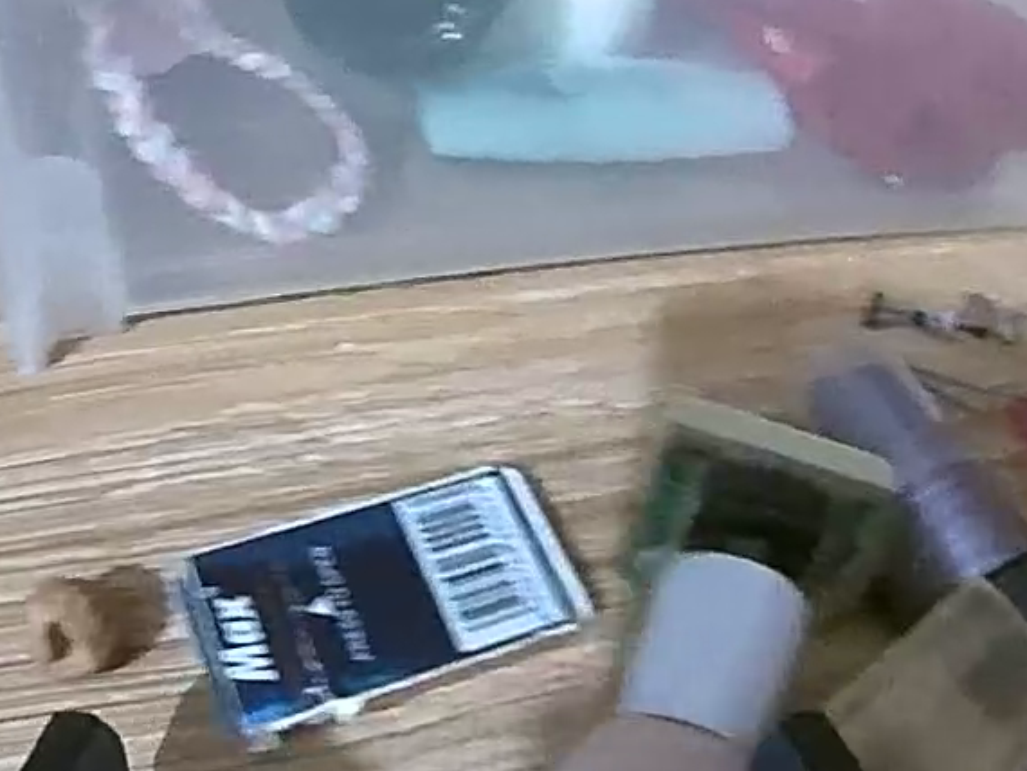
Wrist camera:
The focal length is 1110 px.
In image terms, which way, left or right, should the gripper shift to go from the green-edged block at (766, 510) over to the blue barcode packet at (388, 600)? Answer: Left
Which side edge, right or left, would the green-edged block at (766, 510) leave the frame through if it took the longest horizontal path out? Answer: Left
